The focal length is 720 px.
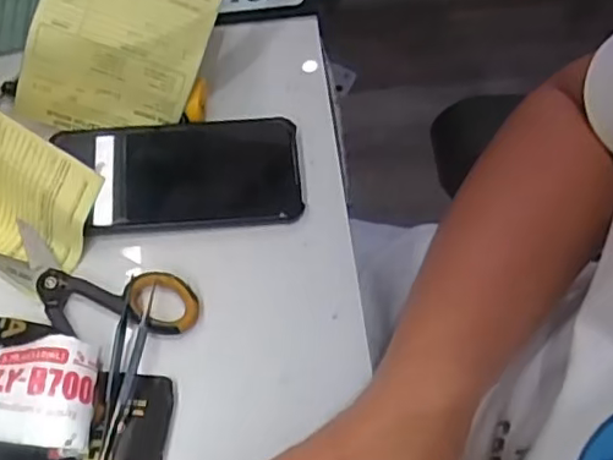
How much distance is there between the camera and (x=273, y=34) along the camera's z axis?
0.546 meters

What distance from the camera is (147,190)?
1.495ft

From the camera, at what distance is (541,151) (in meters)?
0.419

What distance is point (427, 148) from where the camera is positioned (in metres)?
1.429

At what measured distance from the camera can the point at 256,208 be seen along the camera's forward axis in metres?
0.464

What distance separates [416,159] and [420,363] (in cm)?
112.6

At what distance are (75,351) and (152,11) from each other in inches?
8.76

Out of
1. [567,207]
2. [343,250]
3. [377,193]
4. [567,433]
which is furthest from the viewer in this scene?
[377,193]

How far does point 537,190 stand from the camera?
0.404m

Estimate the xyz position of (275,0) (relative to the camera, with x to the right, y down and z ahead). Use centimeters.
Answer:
(-2.4, -17.9, 56.5)

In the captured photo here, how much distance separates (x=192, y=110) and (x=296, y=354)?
181 mm

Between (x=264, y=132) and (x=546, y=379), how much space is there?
23.4 cm

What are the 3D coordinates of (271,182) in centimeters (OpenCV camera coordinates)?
(-2.3, -3.1, 47.0)

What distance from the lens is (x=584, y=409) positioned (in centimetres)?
35.2

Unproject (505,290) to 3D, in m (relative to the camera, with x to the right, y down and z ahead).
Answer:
(0.094, 0.029, 0.350)

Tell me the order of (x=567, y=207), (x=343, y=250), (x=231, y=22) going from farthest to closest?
(x=231, y=22), (x=343, y=250), (x=567, y=207)

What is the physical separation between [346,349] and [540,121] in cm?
17.4

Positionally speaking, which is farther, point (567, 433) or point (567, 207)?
point (567, 207)

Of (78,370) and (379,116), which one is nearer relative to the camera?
(78,370)

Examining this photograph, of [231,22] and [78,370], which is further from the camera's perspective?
[231,22]

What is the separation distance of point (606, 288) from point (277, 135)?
0.757 ft

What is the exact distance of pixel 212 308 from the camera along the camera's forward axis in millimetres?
430

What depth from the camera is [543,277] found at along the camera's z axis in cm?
36.6
